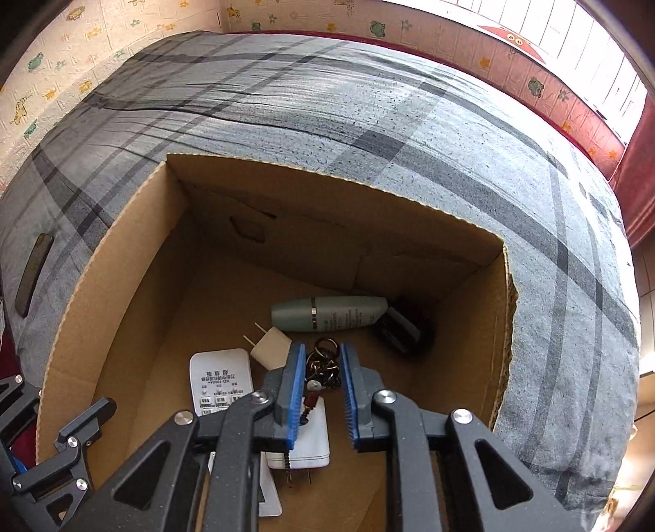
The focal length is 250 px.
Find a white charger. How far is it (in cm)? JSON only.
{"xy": [313, 446], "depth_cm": 13.7}
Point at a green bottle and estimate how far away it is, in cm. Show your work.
Pixel: (328, 313)
Edge pixels: (271, 315), (385, 312)
Span in pixels = √((385 - 271)² + (315 - 312)²) = 114 px
Physical span ≈ 8.3 cm
Depth = focal length · physical span / span in pixels = 250 · 8.3 / 114 = 18.2 cm
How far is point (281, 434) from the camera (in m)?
0.065
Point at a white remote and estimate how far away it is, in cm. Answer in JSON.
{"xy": [219, 381], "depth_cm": 15.5}
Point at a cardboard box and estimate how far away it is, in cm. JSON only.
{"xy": [123, 254], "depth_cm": 11.7}
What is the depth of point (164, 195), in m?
0.137
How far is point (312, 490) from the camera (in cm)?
14.3
